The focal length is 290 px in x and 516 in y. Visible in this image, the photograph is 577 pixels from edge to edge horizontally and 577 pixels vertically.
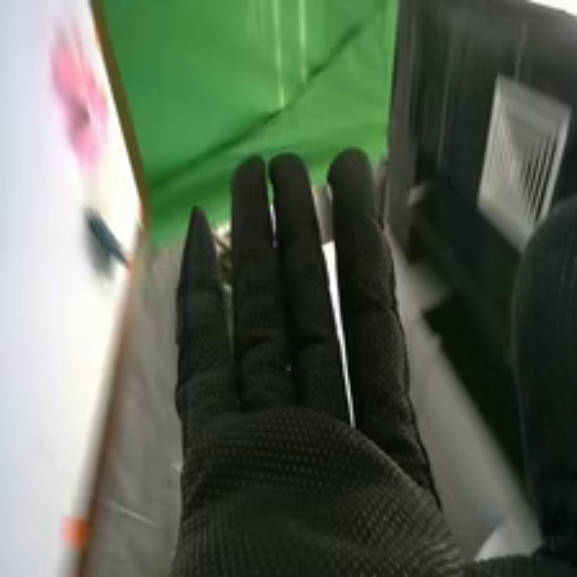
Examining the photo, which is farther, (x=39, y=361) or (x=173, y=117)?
(x=173, y=117)

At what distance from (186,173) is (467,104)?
185.4cm

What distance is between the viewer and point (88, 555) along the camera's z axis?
0.747ft

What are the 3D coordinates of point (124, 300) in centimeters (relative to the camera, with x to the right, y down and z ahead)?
(-19.2, 0.9, 33.4)

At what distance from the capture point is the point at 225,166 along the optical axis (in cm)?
132.6

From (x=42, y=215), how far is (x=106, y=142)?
0.411 ft

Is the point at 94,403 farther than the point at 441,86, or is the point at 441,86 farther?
the point at 441,86

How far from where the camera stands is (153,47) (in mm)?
1082

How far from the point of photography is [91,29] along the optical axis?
31.6 cm

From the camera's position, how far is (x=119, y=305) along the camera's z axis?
321 millimetres

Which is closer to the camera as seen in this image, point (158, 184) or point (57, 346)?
point (57, 346)

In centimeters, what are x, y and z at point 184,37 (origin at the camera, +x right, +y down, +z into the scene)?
(-41.0, -53.5, 110.7)

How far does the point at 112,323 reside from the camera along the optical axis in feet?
0.990

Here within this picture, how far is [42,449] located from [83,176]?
0.151 meters

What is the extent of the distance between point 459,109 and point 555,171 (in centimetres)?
63.2

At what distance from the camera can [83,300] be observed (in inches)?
10.15

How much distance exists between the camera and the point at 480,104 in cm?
189.0
